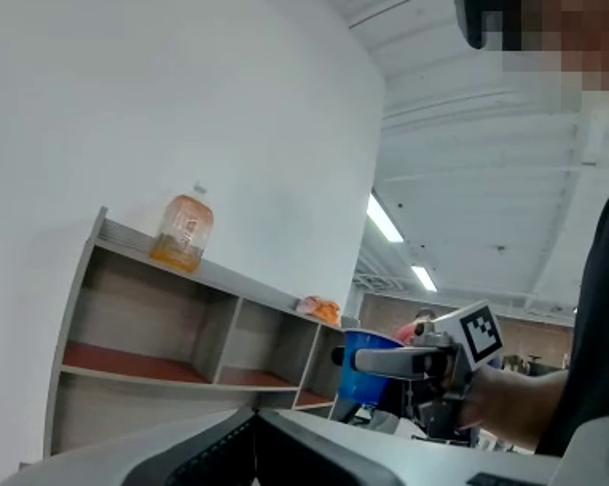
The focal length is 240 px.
Q: Quick one: how much further out is the spot at <394, 239> than the spot at <177, 411>? [centimeters] Answer in a sentence.
A: I'd say 239.0 cm.
Q: How far away from the viewer does the spot at <391, 161> sit? [centimeters] Tell me briefly.
A: 235.1 cm or so.
Q: How far is the spot at <115, 188> from me, looking through this camera? [centimeters] Tell me briefly.
A: Somewhere near 41.5 cm.
